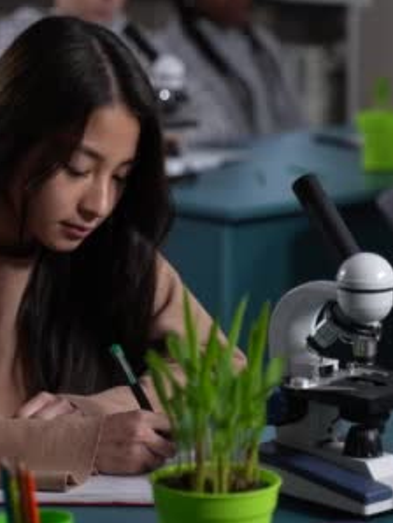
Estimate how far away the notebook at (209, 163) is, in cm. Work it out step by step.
Edge pixels: (165, 170), (244, 153)
Actual size ≈ 18.2 cm
Size in pixels = sqrt((244 - 165)^2 + (170 - 153)^2) = 81 px
Focal length ≈ 1620 px
Depth = focal length * actual size / size in pixels = 1620 * 18.2 / 81 = 364.0 cm
